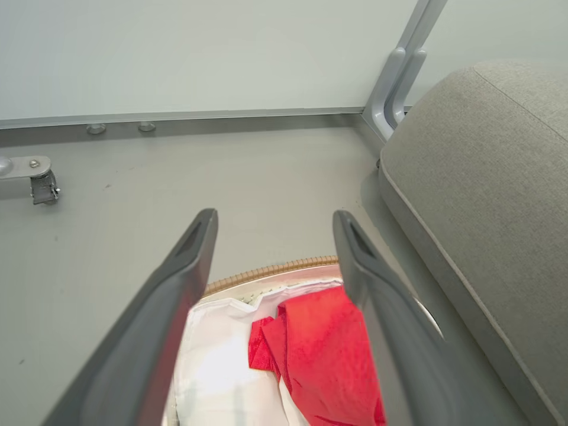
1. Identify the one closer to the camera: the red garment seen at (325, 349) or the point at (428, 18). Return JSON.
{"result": "red garment seen at (325, 349)"}
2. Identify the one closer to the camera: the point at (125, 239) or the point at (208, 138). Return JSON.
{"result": "point at (125, 239)"}
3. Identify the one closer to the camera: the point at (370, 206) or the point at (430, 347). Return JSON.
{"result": "point at (430, 347)"}
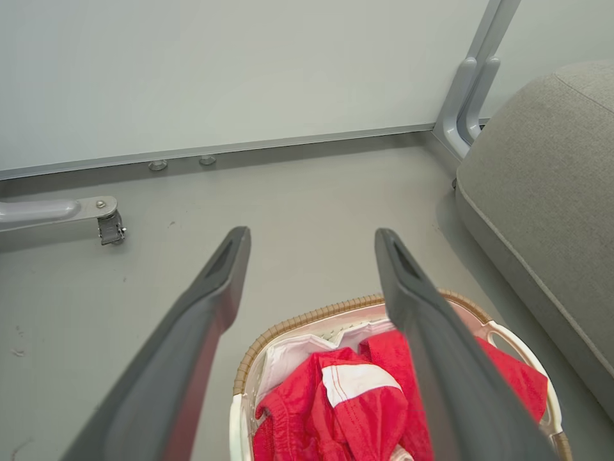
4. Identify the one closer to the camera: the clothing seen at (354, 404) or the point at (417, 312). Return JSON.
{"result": "point at (417, 312)"}
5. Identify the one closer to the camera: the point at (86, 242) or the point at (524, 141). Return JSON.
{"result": "point at (524, 141)"}
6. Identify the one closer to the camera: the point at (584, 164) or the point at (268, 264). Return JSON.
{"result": "point at (584, 164)"}
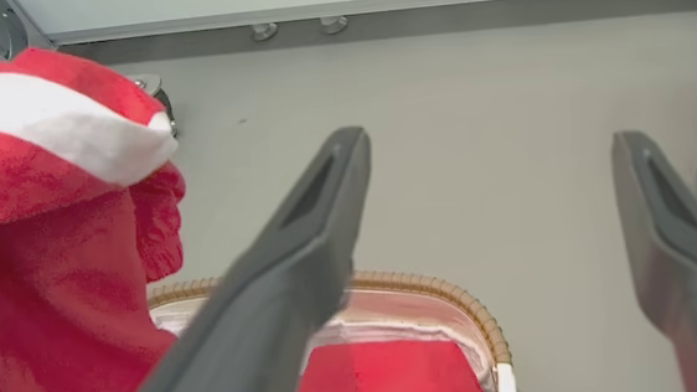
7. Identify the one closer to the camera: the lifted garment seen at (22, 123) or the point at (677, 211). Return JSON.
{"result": "point at (677, 211)"}
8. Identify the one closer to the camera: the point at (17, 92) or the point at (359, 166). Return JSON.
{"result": "point at (359, 166)"}
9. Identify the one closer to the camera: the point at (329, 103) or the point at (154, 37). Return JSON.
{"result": "point at (329, 103)"}
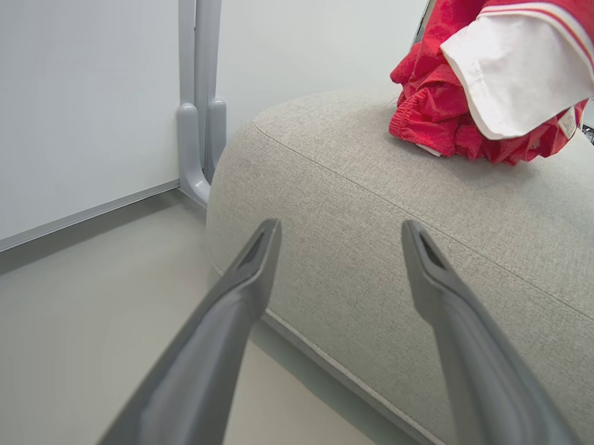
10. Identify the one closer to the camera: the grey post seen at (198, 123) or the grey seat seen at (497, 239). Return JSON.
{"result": "grey seat"}
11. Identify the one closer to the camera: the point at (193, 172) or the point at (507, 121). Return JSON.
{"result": "point at (507, 121)"}
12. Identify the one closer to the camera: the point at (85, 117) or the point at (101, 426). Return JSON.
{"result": "point at (101, 426)"}
